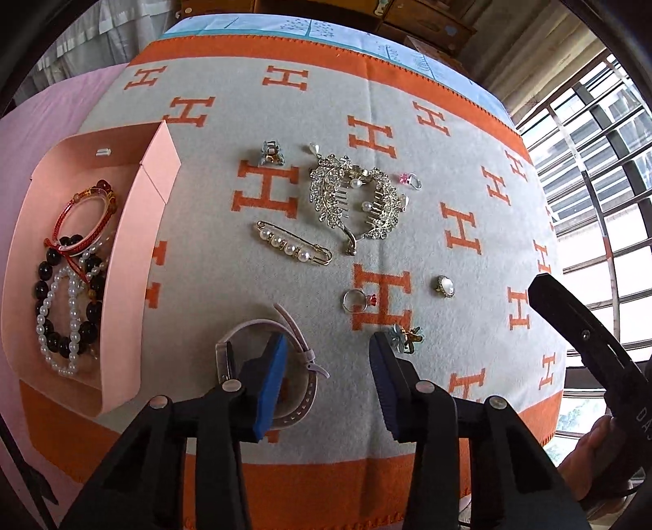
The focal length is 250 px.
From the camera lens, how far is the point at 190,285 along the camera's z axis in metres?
0.141

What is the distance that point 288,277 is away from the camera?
6.21 inches

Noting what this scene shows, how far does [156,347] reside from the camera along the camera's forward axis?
5.03 inches

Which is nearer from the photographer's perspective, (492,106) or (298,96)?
(298,96)

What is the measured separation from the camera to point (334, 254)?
0.168 m

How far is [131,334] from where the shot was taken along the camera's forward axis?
4.44 inches

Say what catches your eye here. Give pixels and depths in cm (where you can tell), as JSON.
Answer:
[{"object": "pearl bracelet", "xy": [69, 310]}, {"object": "black bead bracelet", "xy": [41, 289]}, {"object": "red bangle", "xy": [82, 216]}, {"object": "red-stone ring", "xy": [357, 302]}, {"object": "pale strap", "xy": [294, 338], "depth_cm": 14.5}, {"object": "pink box", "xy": [122, 261], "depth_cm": 10.1}]

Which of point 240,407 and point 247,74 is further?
point 247,74

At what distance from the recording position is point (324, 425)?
143 millimetres

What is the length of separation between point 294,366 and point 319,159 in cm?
15.2

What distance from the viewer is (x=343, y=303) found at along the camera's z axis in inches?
6.38

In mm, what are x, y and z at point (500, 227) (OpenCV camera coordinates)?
(195, -54, 224)

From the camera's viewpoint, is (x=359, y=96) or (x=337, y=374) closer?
(x=337, y=374)

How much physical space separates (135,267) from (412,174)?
0.733 feet

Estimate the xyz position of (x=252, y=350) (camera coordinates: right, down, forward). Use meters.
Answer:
(-0.044, 0.045, 0.143)

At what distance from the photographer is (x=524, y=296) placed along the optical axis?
0.214m

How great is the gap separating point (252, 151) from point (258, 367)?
158 mm

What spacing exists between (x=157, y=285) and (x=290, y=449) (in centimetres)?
13.6
